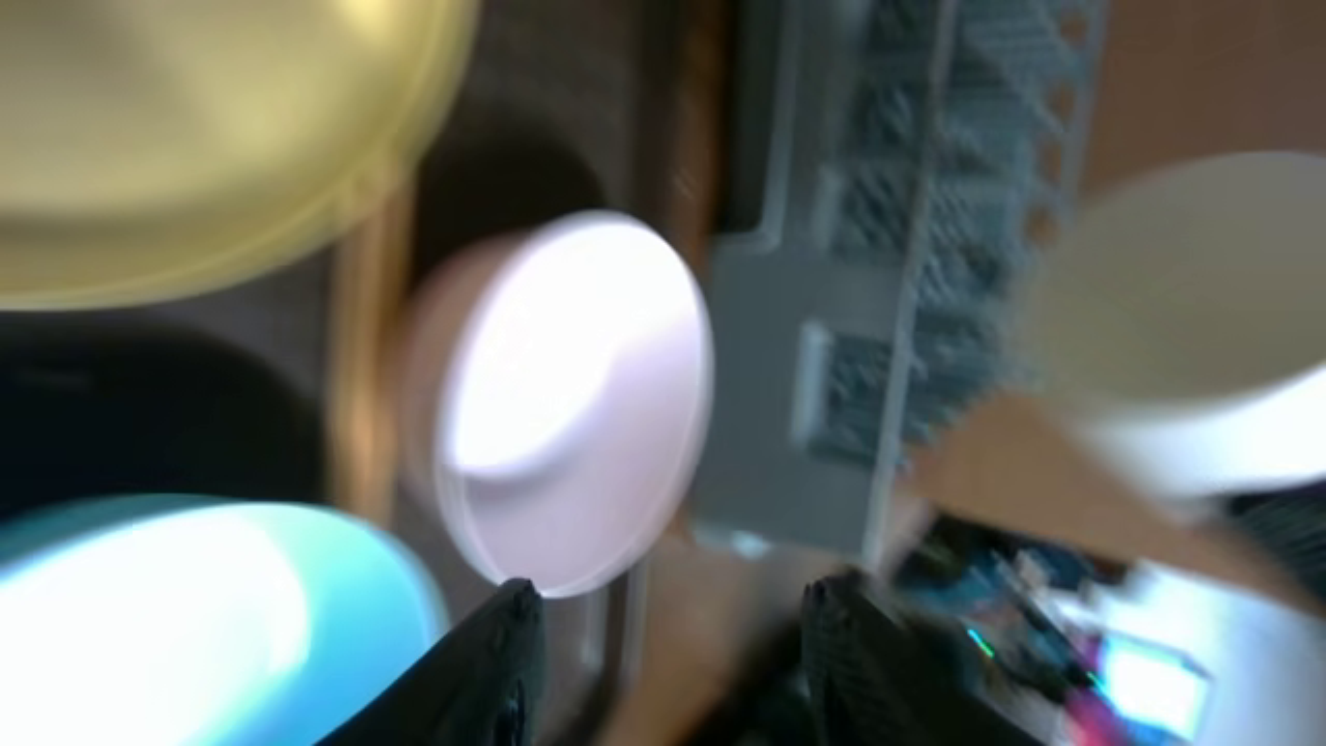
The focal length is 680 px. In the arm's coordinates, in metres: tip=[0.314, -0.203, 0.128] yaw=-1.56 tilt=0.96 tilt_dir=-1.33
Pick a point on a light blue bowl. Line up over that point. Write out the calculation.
Light blue bowl: pixel (214, 620)
Spot straight below the gripper: (239, 421)
Offset right in the picture ≈ -0.015 m
Offset up in the picture ≈ -0.050 m
Picture right, in the arm's axes = (cos(yaw), sin(yaw)) = (cos(-1.56), sin(-1.56)) = (0.011, -1.000)
Picture up, in the arm's axes = (-sin(yaw), cos(yaw)) = (1.000, 0.011)
Move = offset right * picture right + offset up * picture up = -0.015 * (0.011, -1.000) + (-0.050) * (1.000, 0.011) = (-0.050, 0.014) m
Target = tip + move = (0.314, -0.203) + (-0.050, 0.014) = (0.264, -0.189) m
Distance to move = sqrt((-0.050)^2 + 0.014^2) = 0.052 m
Lined up before the move (within 0.02 m)? 0.052 >= 0.02, so no
